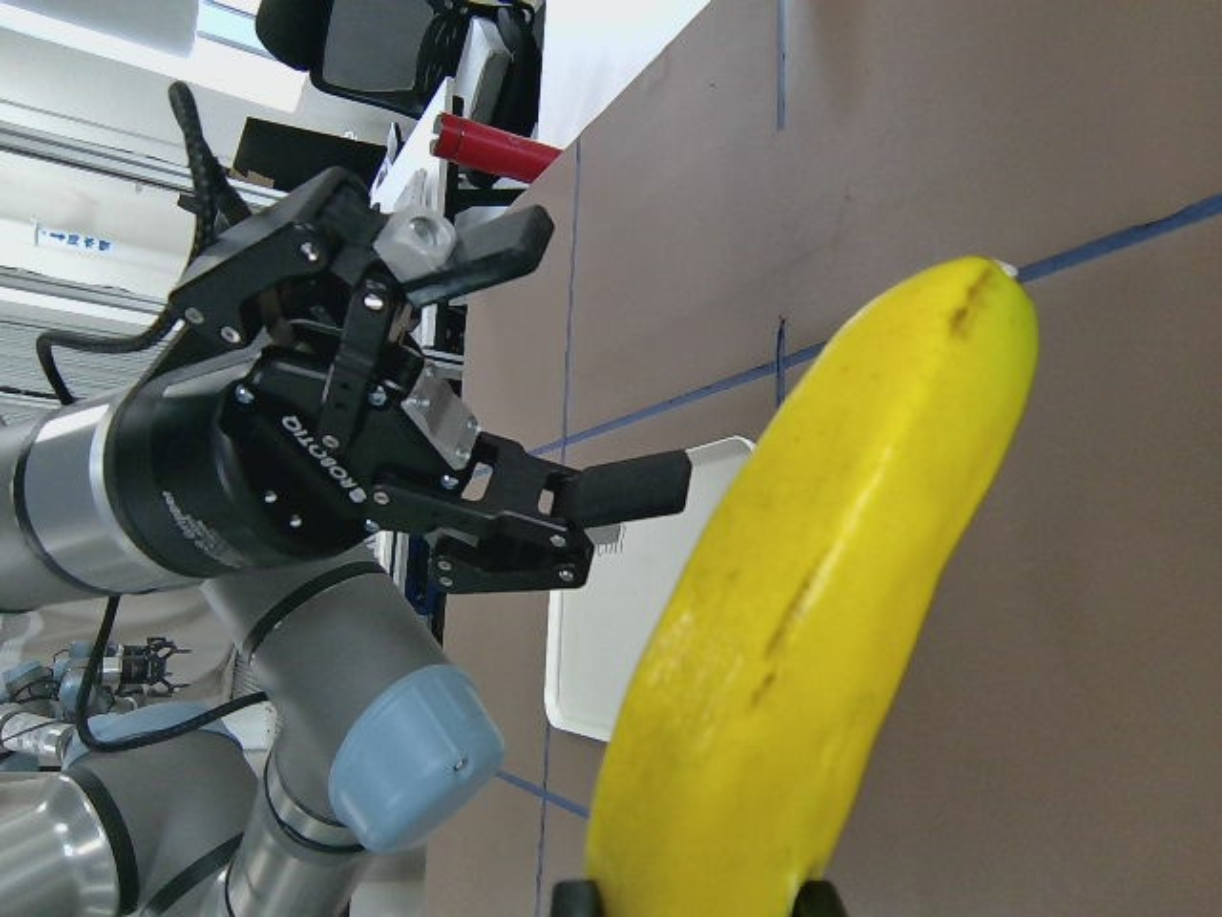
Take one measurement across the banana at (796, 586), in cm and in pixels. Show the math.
Actual size ≈ 3.1 cm
Opposite edges: (699, 544), (914, 638)
Size in pixels = √((914 − 699)² + (638 − 544)²) = 235 px
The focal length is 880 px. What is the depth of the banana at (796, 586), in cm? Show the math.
Distance = focal length × actual size ÷ size in pixels = 880 × 3.1 ÷ 235 = 11.6 cm
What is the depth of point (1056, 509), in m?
0.479
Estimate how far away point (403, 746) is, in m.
0.363
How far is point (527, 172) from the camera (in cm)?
134.3
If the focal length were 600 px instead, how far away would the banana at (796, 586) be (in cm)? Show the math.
Distance = focal length × actual size ÷ size in pixels = 600 × 3.1 ÷ 235 = 7.9 cm
